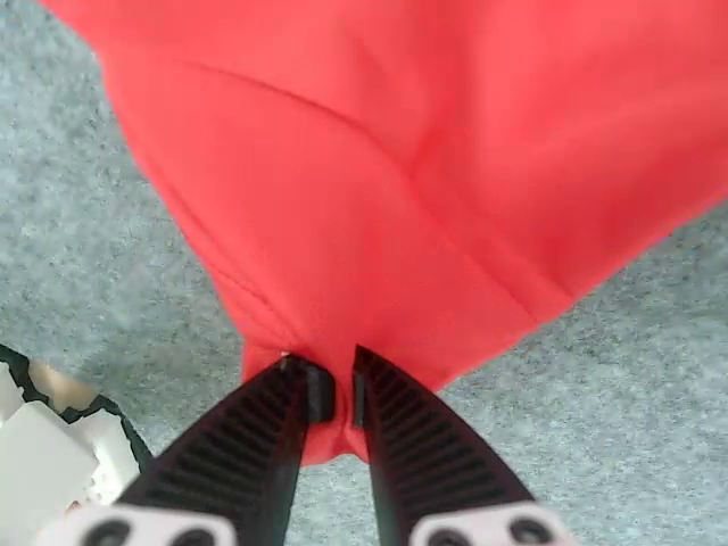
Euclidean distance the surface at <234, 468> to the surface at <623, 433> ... 18.1 centimeters.
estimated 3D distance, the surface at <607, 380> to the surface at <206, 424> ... 16.1 centimeters.
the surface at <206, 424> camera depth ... 9.8 centimeters.
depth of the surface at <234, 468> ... 9.0 centimeters.
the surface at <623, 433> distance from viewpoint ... 21.2 centimeters.
